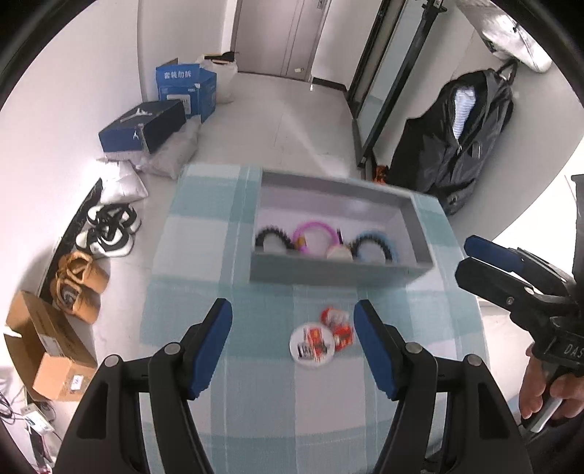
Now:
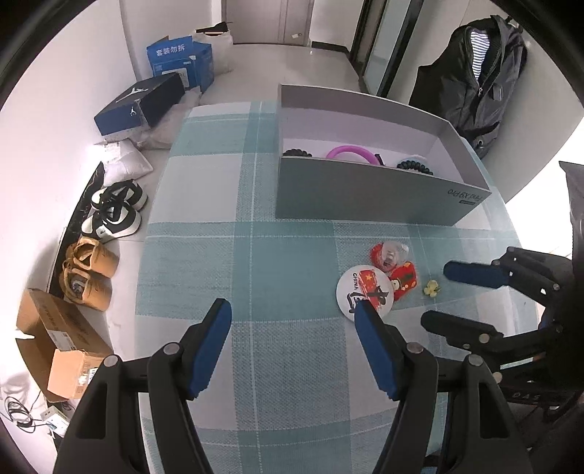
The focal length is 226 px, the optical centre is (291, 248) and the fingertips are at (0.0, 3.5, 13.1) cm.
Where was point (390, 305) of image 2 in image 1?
[331, 355]
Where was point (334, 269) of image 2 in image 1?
[290, 325]
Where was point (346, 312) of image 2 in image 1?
[295, 357]
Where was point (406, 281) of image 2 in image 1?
[344, 339]
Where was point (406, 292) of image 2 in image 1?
[344, 347]
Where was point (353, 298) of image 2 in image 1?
[301, 348]
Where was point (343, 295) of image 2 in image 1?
[295, 344]
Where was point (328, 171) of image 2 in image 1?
[288, 262]
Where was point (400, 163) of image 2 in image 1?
[358, 238]
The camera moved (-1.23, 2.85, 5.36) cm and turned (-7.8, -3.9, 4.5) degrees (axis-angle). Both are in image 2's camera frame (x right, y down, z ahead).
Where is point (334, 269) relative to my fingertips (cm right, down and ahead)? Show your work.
Match in image 1: (290, 325)
Lens distortion: small
Without the rotation = (290, 325) rotated by (7.8, 3.9, -4.5) degrees = (310, 291)
Parallax in x = 310 - 334 = -24 px
Pixels from centre = 310 - 291 = 19 px
Depth = (focal length * move right - pixels from centre * move ahead) / parallax = (226 * (-1.23) - 19 * 5.36) / (-24) = (-277.98 - 101.84) / (-24) = -379.82 / (-24) = 15.8 cm
Right of the camera = (x - centre x) * depth / focal length = (334 - 291) * 15.8 / 226 = 3.0 cm
Down from the camera = (y - centre y) * depth / focal length = (269 - 248) * 15.8 / 226 = 1.5 cm
Offset = (right, down, depth) - fingertips = (3.0, 1.5, 15.8) - (0.0, 3.5, 13.1) = (3.0, -2.0, 2.7) cm
Is that point where the fingertips would close? no
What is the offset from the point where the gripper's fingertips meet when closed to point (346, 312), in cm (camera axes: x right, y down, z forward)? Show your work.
Match in image 1: (295, 357)
Lens distortion: small
Without the rotation = (295, 357) rotated by (7.8, 3.9, -4.5) degrees = (317, 320)
Parallax in x = 317 - 346 = -29 px
Pixels from centre = 317 - 291 = 26 px
Depth = (focal length * move right - pixels from centre * move ahead) / parallax = (226 * (-1.23) - 26 * 5.36) / (-29) = (-277.98 - 139.36) / (-29) = -417.34 / (-29) = 14.4 cm
Right of the camera ~ 3.7 cm
Down from the camera ~ 4.3 cm
Offset = (right, down, depth) - fingertips = (3.7, 4.3, 14.4) - (0.0, 3.5, 13.1) = (3.7, 0.8, 1.3) cm
Is that point where the fingertips would close? maybe
